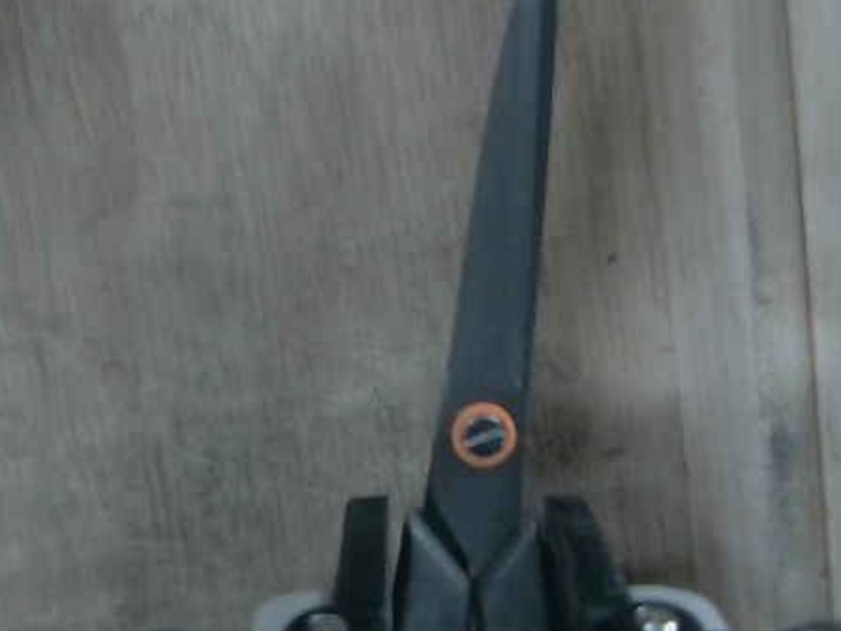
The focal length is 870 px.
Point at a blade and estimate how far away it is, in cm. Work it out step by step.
Pixel: (475, 481)
Endpoints: (468, 567), (511, 11)
Apparent span = sqrt((511 - 468)^2 + (567 - 11)^2) = 558 px
True span ≈ 8.9 cm
Distance from the camera = focal length * true span / apparent span = 870 * 8.9 / 558 = 13.9 cm
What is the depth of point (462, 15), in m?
0.17
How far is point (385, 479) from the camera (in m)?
0.18
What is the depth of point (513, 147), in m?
0.14
